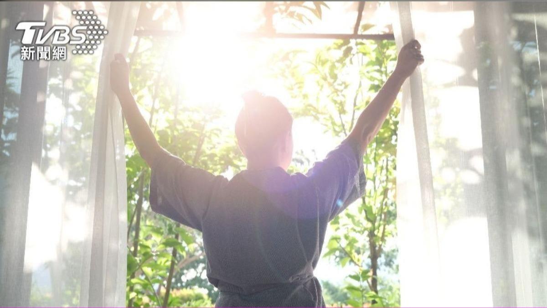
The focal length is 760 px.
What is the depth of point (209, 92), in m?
4.365
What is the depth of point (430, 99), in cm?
335.0
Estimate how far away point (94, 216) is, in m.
3.311
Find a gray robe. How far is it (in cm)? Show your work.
Pixel: (261, 222)
Opposite edges: (153, 209), (355, 199)
Size in pixels = √((355 − 153)² + (209 − 199)²) = 202 px
True size ≈ 79.0 cm
Distance from the camera = focal length × true size / size in pixels = 760 × 79.0 / 202 = 297.2 cm
